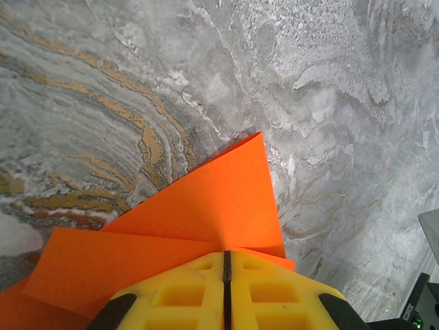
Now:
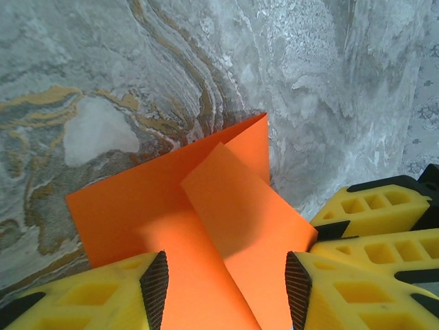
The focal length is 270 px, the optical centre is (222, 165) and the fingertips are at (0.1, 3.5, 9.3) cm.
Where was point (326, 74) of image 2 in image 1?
[344, 57]
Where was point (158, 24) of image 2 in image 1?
[31, 55]
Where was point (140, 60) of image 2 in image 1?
[10, 119]
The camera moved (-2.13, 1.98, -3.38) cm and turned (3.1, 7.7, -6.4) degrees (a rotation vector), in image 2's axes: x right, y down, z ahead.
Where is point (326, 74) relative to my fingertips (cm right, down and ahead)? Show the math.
In image 1: (344, 57)
Lens distortion: small
Without the rotation = (344, 57) rotated by (-3.1, -7.7, 6.4) degrees = (310, 90)
Disparity in x = 310 - 326 = -16 px
Pixels from centre = 310 - 222 = 88 px
Depth = (focal length × move right - pixels from centre × move ahead) / disparity = (270 × (-2.13) - 88 × (-3.38)) / (-16) = (-575.1 - (-297.44)) / (-16) = -277.66 / (-16) = 17.4 cm
Right of the camera = (x - centre x) × depth / focal length = (326 - 222) × 17.4 / 270 = 6.7 cm
Down from the camera = (y - centre y) × depth / focal length = (74 - 165) × 17.4 / 270 = -5.9 cm
Offset = (right, down, depth) - fingertips = (6.7, -5.9, 17.4) - (0.1, 3.5, 9.3) = (6.6, -9.4, 8.1) cm
If I closed now, would that point be between the fingertips? no
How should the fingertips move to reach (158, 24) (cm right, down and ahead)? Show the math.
In image 1: (31, 55)
Lens distortion: small
Without the rotation = (31, 55) rotated by (-3.1, -7.7, 6.4) degrees = (-9, 36)
Disparity in x = -9 - 158 = -167 px
Pixels from centre = -9 - 222 = -231 px
Depth = (focal length × move right - pixels from centre × move ahead) / disparity = (270 × (-2.13) - (-231) × (-3.38)) / (-167) = (-575.1 - 780.78) / (-167) = -1355.88 / (-167) = 8.1 cm
Right of the camera = (x - centre x) × depth / focal length = (158 - 222) × 8.1 / 270 = -1.9 cm
Down from the camera = (y - centre y) × depth / focal length = (24 - 165) × 8.1 / 270 = -4.2 cm
Offset = (right, down, depth) - fingertips = (-1.9, -4.2, 8.1) - (0.1, 3.5, 9.3) = (-2.0, -7.7, -1.2) cm
If I closed now, would that point be between the fingertips? no
